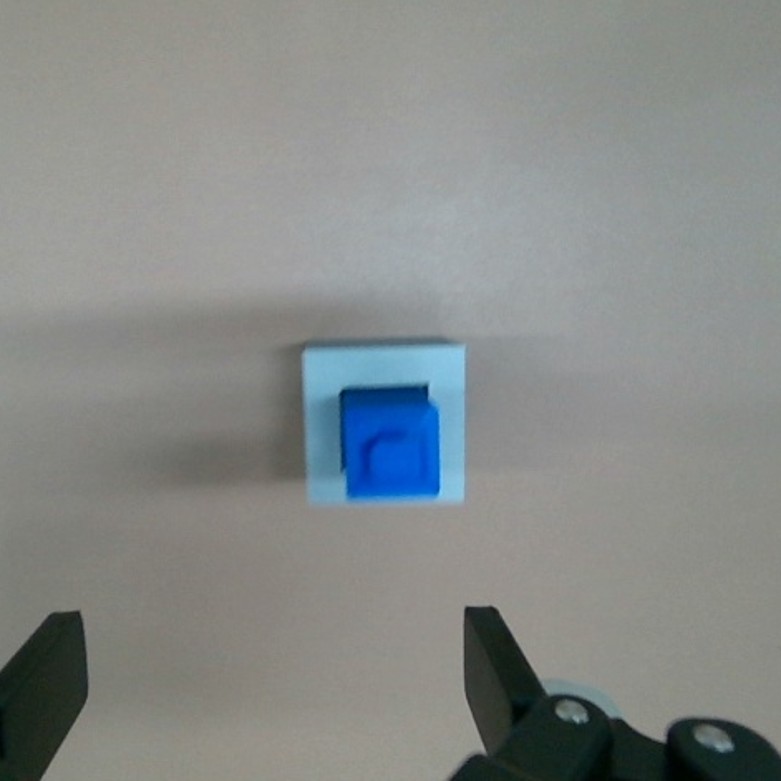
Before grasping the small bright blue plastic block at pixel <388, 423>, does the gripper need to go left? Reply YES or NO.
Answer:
NO
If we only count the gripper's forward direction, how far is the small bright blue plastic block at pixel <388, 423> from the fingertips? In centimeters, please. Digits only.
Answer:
16.9
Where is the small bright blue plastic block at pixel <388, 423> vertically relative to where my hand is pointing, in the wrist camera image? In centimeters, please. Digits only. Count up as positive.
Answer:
1.2
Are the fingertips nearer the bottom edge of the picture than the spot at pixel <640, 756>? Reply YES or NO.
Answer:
NO
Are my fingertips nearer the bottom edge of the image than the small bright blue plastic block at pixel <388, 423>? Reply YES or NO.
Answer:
YES
